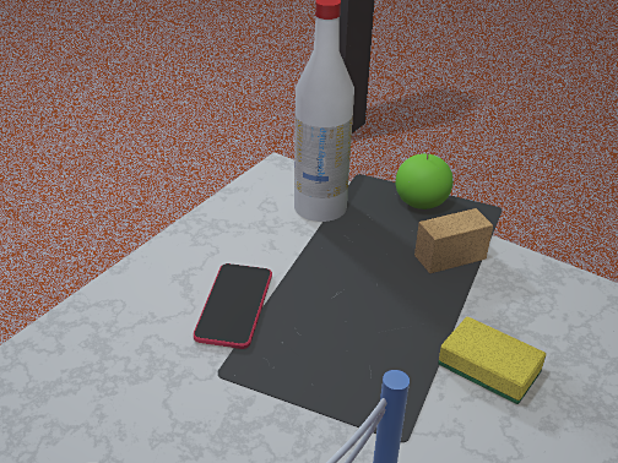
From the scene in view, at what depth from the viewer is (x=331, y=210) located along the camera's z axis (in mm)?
1086

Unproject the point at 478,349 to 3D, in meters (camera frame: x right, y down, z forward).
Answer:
(0.185, 0.129, 0.859)

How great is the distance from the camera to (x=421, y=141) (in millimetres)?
2577

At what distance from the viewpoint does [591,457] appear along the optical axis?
78.8 centimetres

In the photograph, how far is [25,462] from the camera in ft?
2.494

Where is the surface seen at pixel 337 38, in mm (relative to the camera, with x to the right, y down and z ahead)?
(35, -237, 964)

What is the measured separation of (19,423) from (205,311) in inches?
9.67

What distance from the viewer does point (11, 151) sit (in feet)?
8.152

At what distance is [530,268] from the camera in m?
1.024

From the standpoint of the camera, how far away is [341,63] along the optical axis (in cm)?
98.2

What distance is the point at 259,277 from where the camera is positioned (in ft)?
3.221

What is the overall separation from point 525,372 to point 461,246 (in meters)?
0.215

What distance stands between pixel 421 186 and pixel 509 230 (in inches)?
46.82

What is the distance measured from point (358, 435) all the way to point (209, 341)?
393 mm

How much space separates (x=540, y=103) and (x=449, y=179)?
6.105 feet

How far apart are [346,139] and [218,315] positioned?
0.959ft

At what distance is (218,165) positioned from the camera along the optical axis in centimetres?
243.6

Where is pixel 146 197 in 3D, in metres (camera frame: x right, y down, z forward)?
(-0.482, -0.100, 2.288)
